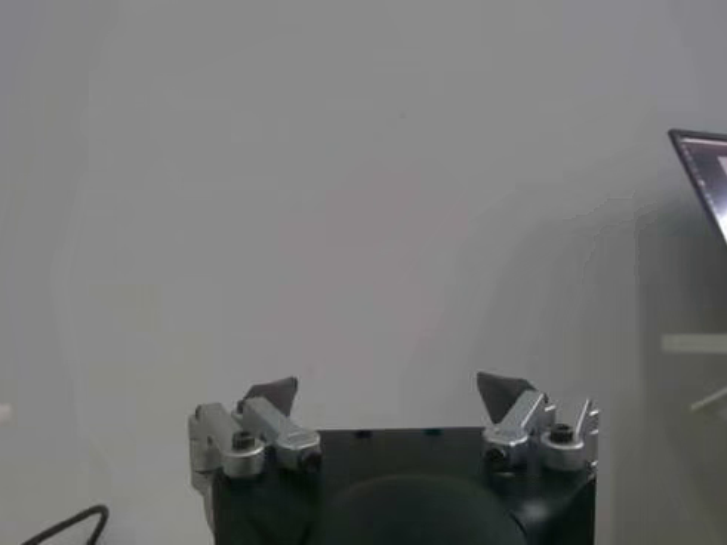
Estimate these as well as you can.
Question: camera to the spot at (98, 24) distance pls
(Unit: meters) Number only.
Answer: 0.539

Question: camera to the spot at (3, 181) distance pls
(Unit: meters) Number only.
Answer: 0.516

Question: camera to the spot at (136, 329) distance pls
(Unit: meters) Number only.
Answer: 0.514

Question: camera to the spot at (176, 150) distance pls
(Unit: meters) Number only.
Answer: 0.537

